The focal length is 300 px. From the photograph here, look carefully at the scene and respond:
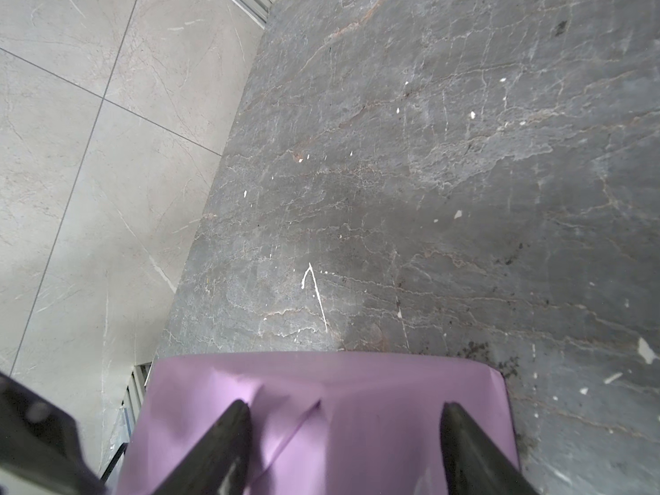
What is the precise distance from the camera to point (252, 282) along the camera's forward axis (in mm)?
376

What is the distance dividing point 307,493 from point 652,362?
151mm

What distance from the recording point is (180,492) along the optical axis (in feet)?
0.208

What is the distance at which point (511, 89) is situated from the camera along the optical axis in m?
0.190

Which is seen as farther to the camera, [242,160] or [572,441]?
[242,160]

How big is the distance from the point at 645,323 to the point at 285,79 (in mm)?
458

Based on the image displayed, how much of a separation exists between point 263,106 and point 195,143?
21.0 cm

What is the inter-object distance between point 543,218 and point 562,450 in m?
0.109

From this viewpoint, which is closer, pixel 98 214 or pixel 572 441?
pixel 572 441

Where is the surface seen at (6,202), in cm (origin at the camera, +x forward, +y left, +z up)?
(47.7, 48.0, 6.3)

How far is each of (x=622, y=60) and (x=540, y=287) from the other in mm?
122

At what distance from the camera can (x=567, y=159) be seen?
0.521 feet

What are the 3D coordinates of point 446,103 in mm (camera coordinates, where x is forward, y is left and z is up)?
(226, -90, 105)

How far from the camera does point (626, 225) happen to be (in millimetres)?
135

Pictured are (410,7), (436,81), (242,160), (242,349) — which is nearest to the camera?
(436,81)

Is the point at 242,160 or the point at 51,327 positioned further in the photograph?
the point at 51,327

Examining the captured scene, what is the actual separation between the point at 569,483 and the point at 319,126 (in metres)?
0.339

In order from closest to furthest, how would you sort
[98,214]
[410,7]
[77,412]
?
[410,7] → [98,214] → [77,412]

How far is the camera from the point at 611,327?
0.434 feet

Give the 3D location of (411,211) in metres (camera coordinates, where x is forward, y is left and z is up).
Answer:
(0.229, -0.063, 0.026)

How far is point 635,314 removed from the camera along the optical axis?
0.127 meters

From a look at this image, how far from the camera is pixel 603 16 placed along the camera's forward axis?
161mm

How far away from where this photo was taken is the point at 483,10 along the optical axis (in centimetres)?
21.9
